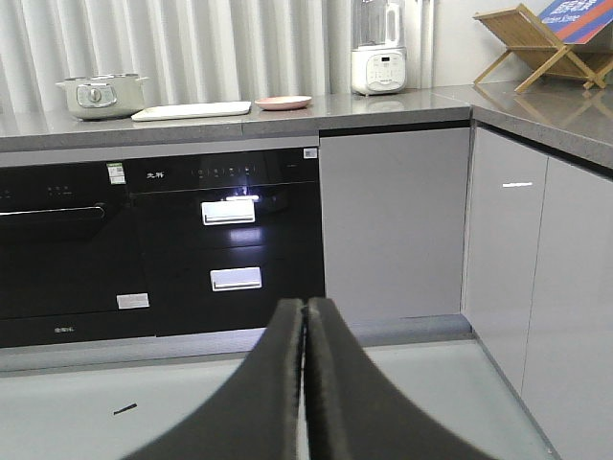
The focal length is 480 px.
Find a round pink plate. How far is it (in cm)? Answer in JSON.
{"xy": [282, 103], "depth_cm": 153.7}
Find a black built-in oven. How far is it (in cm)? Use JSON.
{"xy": [228, 222], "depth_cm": 150.3}
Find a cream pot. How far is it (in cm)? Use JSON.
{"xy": [101, 96], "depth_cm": 152.1}
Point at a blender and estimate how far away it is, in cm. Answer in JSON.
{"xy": [377, 50], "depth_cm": 173.8}
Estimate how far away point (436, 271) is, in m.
1.591
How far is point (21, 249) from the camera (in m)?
1.489
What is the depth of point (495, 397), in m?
1.397
